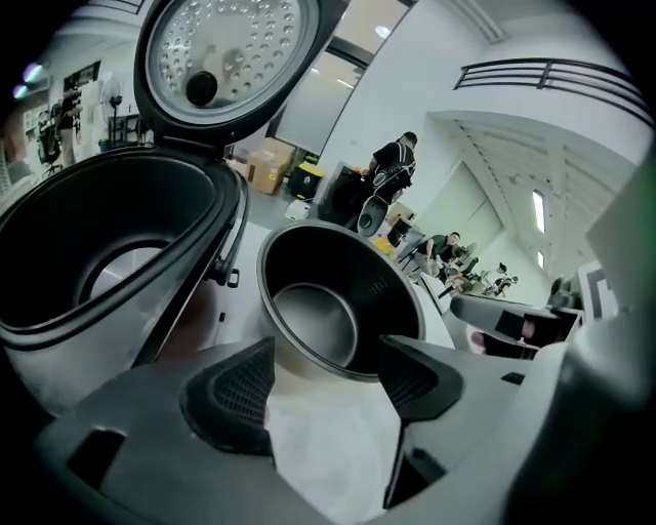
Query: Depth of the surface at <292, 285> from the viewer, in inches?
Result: Roughly 11.7 in
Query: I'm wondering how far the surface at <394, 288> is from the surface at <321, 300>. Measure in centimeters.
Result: Roughly 14.3 cm
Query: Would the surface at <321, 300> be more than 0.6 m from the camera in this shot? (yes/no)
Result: No
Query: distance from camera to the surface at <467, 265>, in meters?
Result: Roughly 4.107 m
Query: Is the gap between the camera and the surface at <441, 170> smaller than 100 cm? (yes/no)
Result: No
